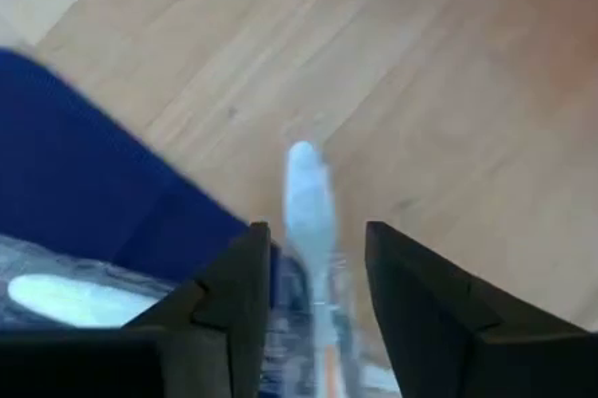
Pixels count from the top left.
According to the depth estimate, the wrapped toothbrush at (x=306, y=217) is 13.5 cm from the camera.
